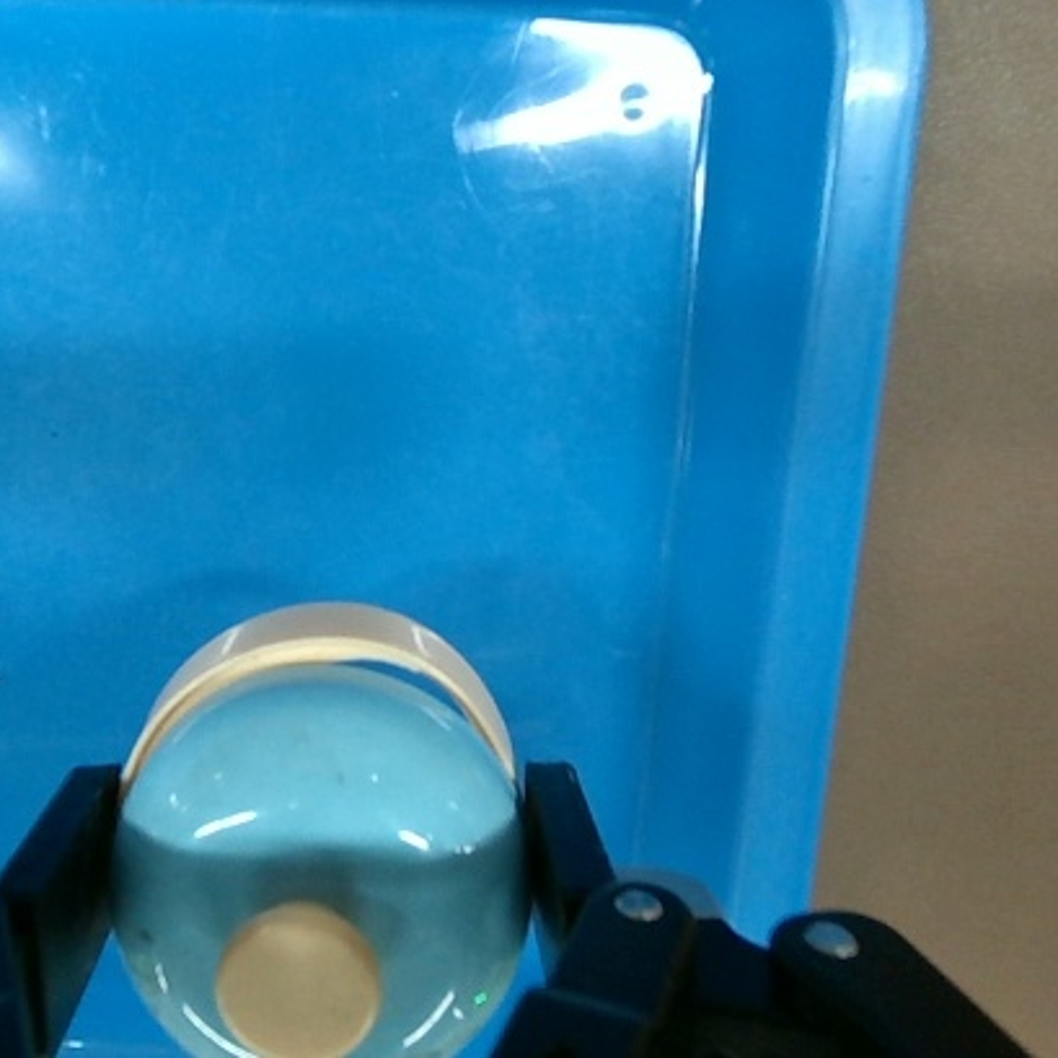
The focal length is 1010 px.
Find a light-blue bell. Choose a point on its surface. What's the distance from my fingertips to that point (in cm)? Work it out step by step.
Where the fingertips would meet: at (320, 805), depth ≈ 16.4 cm
Light-blue bell: at (324, 849), depth ≈ 12.1 cm
Forward = object depth − fingertip depth = 12.1 − 16.4 = -4.3 cm
Right of the fingertips ≈ 0.3 cm
Down from the fingertips ≈ -1.0 cm
Total distance = √(forward² + right² + down²) = √((-4.3)² + 0.3² + (-1.0)²) = 4.4 cm
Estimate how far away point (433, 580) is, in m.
0.20
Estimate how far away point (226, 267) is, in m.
0.18
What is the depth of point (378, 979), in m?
0.12
